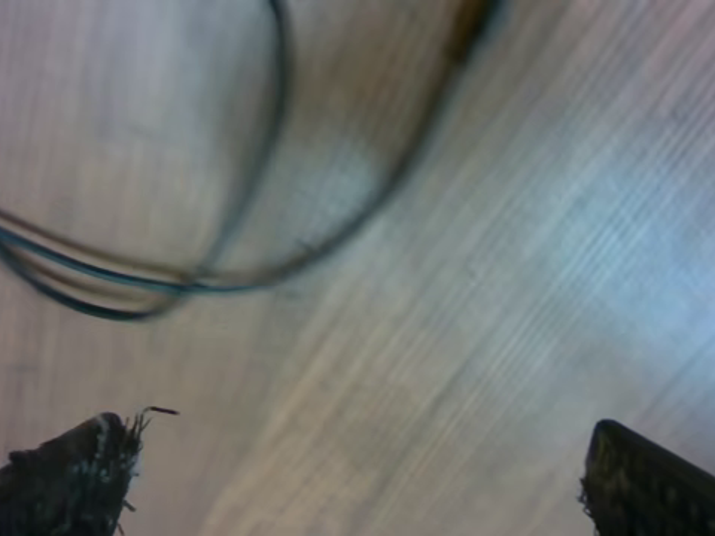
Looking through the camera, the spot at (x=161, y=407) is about 25 cm away.
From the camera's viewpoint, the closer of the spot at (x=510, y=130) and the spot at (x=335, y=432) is the spot at (x=510, y=130).
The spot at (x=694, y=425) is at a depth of 25 cm.
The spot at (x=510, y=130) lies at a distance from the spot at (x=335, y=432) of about 17 cm.
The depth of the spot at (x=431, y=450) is 26 cm.
